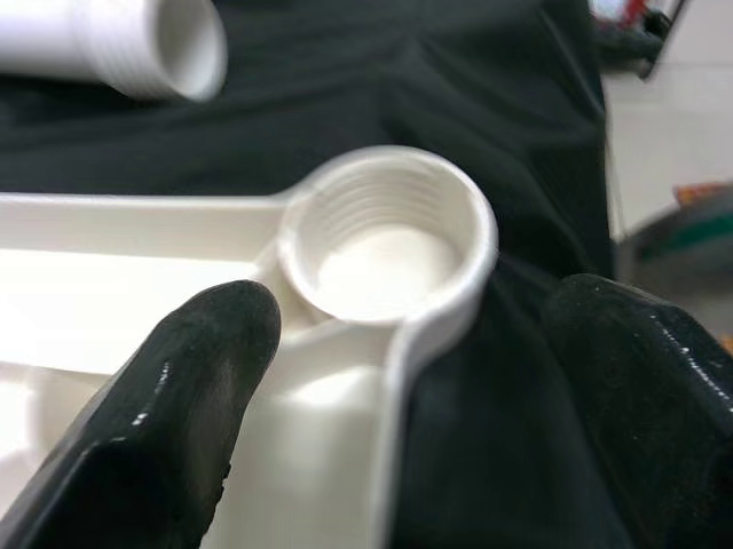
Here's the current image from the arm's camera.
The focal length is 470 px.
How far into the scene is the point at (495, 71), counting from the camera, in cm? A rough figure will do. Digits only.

20

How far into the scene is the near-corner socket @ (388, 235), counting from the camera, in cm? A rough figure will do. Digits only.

16

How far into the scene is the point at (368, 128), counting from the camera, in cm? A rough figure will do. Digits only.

18

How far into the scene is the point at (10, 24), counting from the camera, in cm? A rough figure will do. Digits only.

21

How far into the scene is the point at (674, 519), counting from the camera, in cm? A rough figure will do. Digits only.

6

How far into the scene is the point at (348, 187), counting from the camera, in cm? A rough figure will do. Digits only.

15

